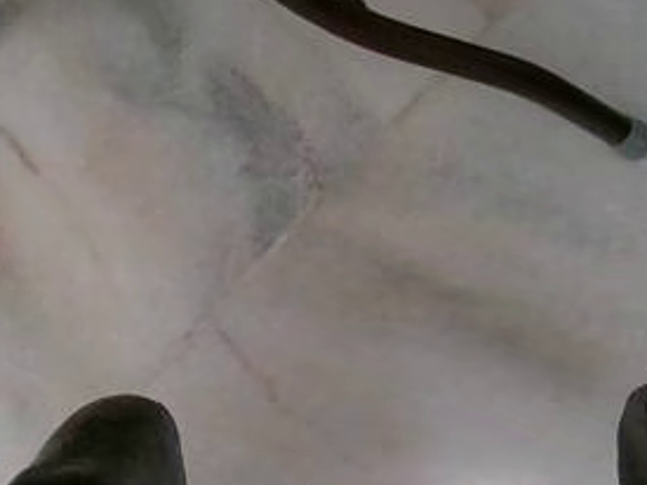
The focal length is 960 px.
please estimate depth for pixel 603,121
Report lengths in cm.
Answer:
63
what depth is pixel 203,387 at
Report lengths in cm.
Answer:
65
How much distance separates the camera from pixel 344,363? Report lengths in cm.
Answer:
65
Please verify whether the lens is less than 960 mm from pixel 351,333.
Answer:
Yes
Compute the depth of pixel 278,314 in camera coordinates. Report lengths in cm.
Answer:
66
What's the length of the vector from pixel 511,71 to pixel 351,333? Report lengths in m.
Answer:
0.20
